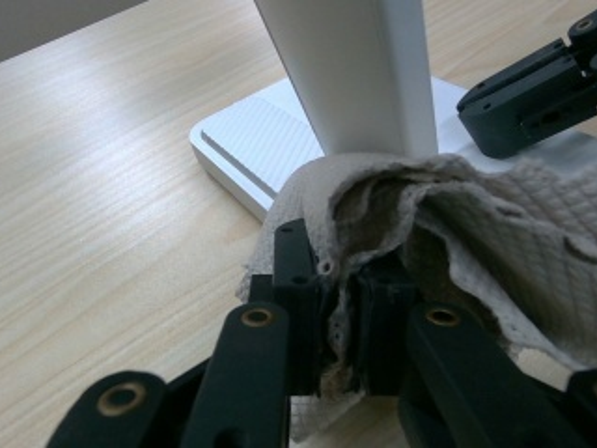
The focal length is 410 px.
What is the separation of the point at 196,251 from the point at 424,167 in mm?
123

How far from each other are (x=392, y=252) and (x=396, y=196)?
0.039 feet

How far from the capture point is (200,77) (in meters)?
0.287

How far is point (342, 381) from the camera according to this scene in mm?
87

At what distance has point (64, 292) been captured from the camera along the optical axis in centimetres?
17.7

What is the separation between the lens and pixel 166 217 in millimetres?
197

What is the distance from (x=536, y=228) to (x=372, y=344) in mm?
40

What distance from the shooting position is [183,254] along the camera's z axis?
0.590 ft

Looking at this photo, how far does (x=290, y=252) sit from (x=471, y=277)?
39mm

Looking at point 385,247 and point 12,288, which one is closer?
point 385,247

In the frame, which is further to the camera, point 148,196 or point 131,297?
point 148,196

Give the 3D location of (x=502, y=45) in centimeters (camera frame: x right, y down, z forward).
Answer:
(12.6, -11.0, 24.9)

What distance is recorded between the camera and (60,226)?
0.677ft

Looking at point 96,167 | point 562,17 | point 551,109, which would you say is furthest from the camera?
point 562,17

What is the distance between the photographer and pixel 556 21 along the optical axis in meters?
0.258

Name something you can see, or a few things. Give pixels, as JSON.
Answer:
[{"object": "lamp", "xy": [355, 75]}]

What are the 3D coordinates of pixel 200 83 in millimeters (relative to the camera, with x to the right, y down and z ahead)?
(-69, -99, 282)

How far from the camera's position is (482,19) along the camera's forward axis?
275mm
